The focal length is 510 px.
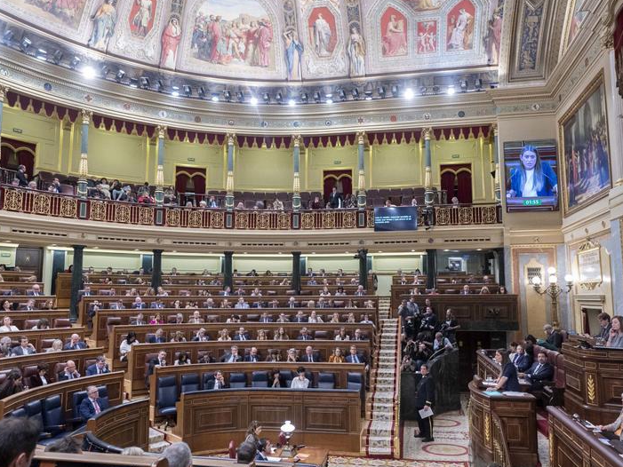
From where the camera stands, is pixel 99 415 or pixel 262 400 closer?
pixel 99 415

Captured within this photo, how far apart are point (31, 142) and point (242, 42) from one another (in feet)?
27.8

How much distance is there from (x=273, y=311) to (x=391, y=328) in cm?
324

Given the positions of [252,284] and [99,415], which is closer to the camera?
[99,415]

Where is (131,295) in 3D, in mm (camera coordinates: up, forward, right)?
(-1770, 14718, -5140)

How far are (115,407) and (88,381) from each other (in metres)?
0.78

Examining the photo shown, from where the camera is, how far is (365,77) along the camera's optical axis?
1977cm

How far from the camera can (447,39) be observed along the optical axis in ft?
63.3

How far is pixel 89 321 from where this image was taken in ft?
42.1

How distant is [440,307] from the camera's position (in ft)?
49.6

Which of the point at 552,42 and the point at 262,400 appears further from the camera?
the point at 552,42

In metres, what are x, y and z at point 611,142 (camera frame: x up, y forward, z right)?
(1.92, 10.72, 6.33)

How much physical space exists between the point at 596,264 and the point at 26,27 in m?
17.2

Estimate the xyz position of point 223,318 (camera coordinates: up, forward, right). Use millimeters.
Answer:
(-2217, 13369, -2285)

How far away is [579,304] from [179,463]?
1298 cm

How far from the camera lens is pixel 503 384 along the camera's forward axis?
20.7ft

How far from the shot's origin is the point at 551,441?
16.5 feet

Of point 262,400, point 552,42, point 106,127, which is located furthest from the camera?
point 106,127

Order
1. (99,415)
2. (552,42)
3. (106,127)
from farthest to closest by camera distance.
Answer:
(106,127) > (552,42) > (99,415)

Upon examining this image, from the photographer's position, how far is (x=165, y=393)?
29.6 feet

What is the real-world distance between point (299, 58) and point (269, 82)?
1.47m

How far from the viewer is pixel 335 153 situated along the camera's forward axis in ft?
71.9

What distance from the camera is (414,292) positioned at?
15906 mm
